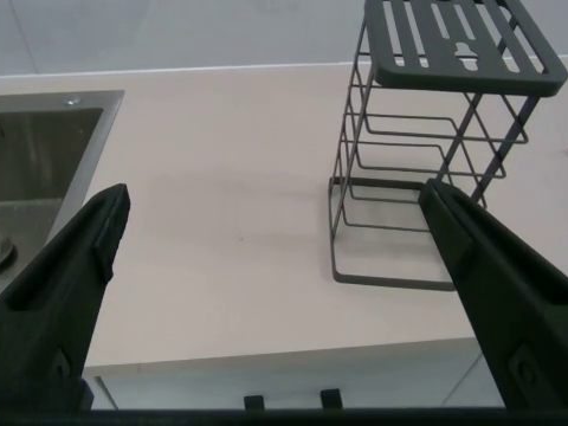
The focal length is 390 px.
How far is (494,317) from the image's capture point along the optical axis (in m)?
0.096

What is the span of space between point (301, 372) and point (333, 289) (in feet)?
0.254

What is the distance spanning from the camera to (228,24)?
67.0 centimetres

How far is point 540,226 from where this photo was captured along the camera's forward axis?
437mm

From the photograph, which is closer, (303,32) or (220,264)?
(220,264)

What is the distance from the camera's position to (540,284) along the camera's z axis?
89mm

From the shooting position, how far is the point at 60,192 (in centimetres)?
63.2

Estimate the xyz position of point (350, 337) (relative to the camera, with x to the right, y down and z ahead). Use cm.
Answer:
(5.4, 10.3, 32.0)

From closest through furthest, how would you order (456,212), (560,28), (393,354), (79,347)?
1. (79,347)
2. (456,212)
3. (393,354)
4. (560,28)

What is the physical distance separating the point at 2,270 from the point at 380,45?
1.912 feet

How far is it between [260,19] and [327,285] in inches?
20.50

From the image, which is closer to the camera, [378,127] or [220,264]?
[220,264]

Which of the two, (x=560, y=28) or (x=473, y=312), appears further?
(x=560, y=28)

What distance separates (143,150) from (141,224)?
0.469ft

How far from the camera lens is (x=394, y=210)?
438mm

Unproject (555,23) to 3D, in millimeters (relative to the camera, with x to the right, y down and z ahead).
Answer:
(518, -364, 792)

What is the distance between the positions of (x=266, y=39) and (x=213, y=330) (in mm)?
563

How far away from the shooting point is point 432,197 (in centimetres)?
12.6

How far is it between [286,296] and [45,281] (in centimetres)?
27.7

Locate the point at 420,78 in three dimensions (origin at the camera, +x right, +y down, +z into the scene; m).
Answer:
(0.082, -0.081, 0.241)

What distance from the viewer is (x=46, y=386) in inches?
2.64

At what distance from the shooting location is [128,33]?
65.0cm

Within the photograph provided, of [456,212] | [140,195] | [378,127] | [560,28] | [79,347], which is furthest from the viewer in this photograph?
[560,28]
